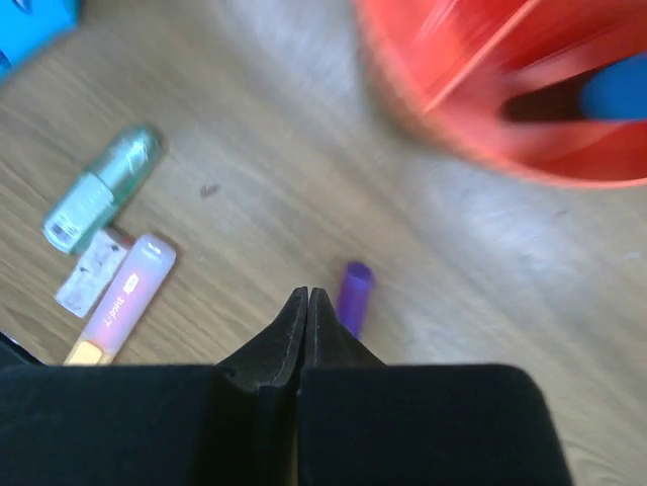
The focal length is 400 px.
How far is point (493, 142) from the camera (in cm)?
19.8
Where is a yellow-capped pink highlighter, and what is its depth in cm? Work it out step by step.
Location: (149, 262)
Edge pixels: (104, 296), (139, 317)
Size in the image = √((139 - 104)² + (317 - 296)²) = 41 px
Physical size ≈ 2.3 cm
Distance = focal length · physical size / size in the image = 400 · 2.3 / 41 = 22.4 cm
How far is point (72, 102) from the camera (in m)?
0.213
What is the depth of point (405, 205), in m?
0.215
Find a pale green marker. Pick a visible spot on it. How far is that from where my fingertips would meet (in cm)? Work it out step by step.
Where the fingertips would meet: pixel (309, 297), depth ≈ 14.9 cm
Pale green marker: pixel (102, 189), depth ≈ 21.0 cm
Ahead = object depth - fingertip depth = 21.0 - 14.9 = 6.1 cm
Right of the fingertips ≈ -11.3 cm
Down from the fingertips ≈ -4.9 cm
Total distance = √(ahead² + right² + down²) = √(6.1² + (-11.3)² + (-4.9)²) = 13.7 cm
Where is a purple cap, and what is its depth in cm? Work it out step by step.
Location: (358, 282)
Edge pixels: (339, 294), (367, 302)
Size in the image = √((367 - 339)² + (302 - 294)²) = 29 px
Physical size ≈ 1.6 cm
Distance = focal length · physical size / size in the image = 400 · 1.6 / 29 = 22.1 cm
